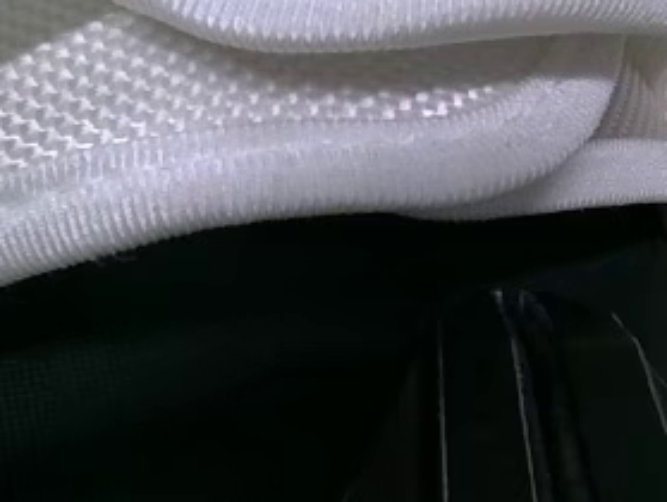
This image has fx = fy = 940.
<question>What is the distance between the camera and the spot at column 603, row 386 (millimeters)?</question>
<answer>About 70 millimeters from the camera.</answer>
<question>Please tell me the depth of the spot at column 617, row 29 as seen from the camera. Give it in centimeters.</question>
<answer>The depth is 8.3 centimeters.</answer>
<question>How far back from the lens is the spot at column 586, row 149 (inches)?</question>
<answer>Roughly 3.5 inches from the viewpoint.</answer>
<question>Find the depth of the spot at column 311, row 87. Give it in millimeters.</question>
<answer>It's 81 millimeters away.</answer>
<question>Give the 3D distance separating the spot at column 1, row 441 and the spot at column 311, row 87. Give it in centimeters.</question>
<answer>It's about 4.5 centimeters.</answer>
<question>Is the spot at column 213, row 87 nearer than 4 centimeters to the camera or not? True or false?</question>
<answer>False.</answer>
